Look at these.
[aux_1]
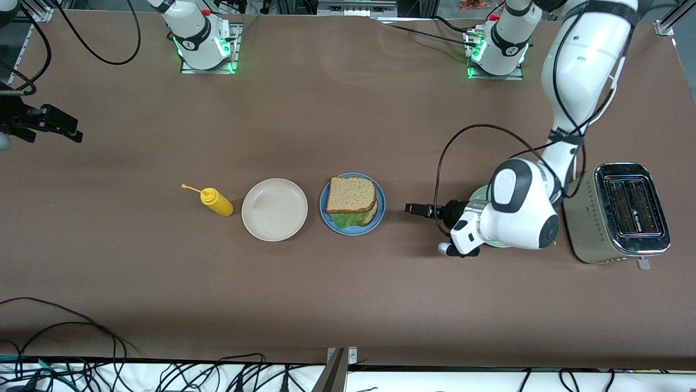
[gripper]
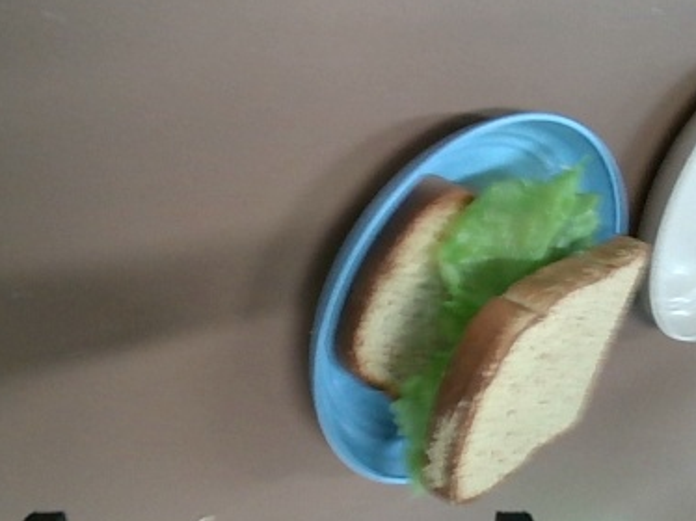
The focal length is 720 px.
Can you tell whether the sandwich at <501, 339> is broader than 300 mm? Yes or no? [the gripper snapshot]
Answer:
no
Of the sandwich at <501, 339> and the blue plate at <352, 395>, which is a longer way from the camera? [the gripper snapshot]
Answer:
blue plate
